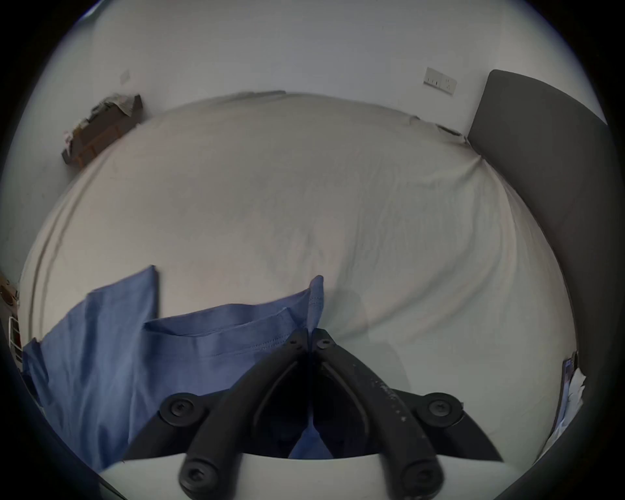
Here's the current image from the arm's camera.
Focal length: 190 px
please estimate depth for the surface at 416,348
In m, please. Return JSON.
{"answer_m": 0.120}
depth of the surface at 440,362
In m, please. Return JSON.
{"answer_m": 0.111}
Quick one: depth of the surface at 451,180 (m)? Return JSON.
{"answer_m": 0.301}
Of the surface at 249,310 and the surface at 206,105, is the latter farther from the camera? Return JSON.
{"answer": true}
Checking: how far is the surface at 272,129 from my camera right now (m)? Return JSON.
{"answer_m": 0.357}
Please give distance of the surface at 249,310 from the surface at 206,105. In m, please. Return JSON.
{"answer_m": 1.018}
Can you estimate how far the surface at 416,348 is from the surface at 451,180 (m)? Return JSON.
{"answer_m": 0.358}
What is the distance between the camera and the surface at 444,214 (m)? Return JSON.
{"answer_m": 0.225}
